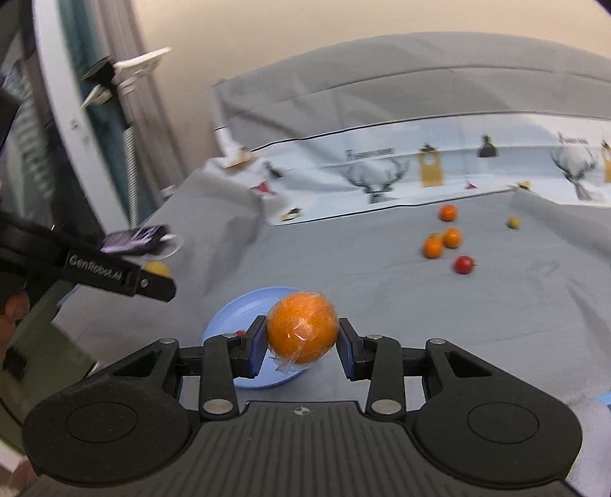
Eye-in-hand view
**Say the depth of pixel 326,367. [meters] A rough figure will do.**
0.38 metres

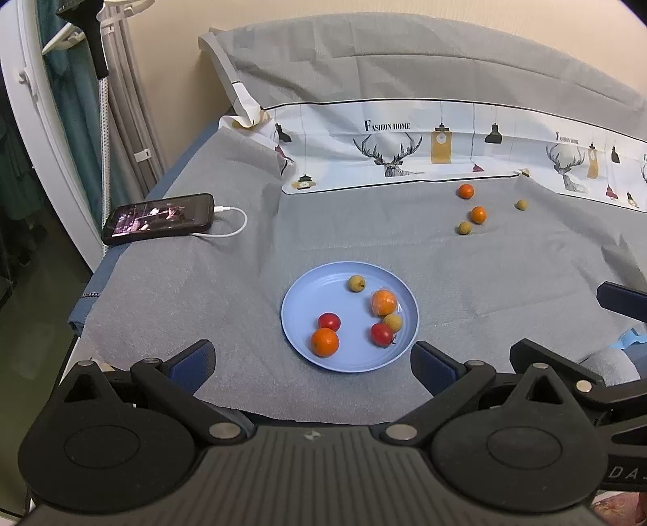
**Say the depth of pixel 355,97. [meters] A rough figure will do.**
0.67 metres

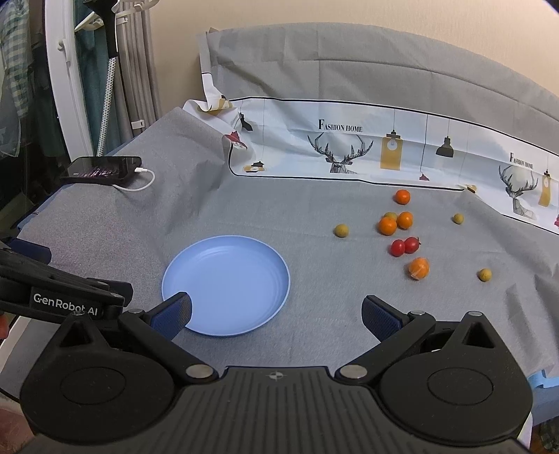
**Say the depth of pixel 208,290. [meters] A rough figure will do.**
0.39 metres

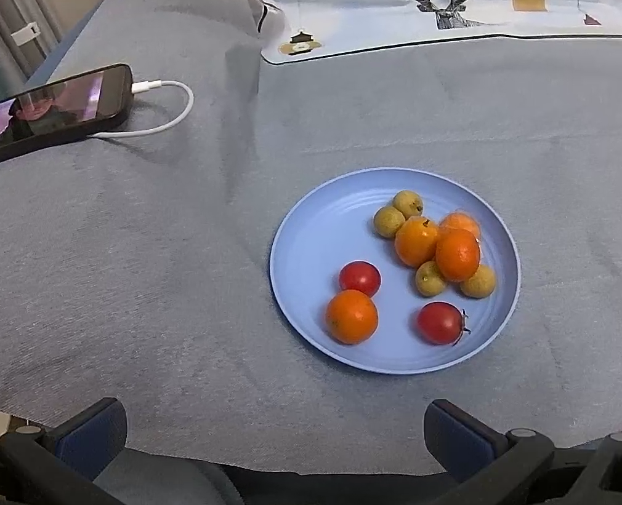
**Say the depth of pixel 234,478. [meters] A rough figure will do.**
0.29 metres

